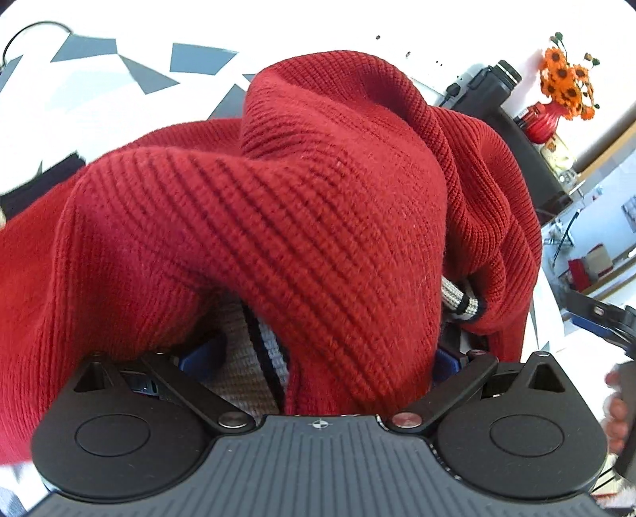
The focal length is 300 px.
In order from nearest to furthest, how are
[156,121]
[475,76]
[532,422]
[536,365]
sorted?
[532,422] → [536,365] → [156,121] → [475,76]

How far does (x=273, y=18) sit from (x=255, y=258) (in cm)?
41.5

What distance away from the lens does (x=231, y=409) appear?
0.208 ft

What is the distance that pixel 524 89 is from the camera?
20.26 inches

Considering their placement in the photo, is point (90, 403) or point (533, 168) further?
point (533, 168)

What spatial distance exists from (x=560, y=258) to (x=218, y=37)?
3.878 metres

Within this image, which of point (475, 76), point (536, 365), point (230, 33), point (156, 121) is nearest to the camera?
point (536, 365)

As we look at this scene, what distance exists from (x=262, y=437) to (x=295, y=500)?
0.059 feet

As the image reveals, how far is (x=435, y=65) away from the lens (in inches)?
17.36

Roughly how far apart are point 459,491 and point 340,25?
19.68 inches

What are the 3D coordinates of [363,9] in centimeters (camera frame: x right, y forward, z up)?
(6.7, 32.1, 37.8)

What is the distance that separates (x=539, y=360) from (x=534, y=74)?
78.8 cm

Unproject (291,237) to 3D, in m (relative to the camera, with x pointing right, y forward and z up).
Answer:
(-0.006, 0.071, 0.006)

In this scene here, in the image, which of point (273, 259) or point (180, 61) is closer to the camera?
point (273, 259)

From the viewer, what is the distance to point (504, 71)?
42.7 cm

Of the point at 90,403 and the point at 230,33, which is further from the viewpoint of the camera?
the point at 230,33

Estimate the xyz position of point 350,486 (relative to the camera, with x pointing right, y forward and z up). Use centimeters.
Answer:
(0.6, 4.1, -4.0)

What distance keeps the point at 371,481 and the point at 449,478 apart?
15mm

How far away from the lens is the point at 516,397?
59 millimetres

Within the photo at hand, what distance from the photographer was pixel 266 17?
302 millimetres

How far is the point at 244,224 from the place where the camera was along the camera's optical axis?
2.70 inches

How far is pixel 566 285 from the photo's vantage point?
2569 millimetres

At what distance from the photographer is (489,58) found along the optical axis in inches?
16.99
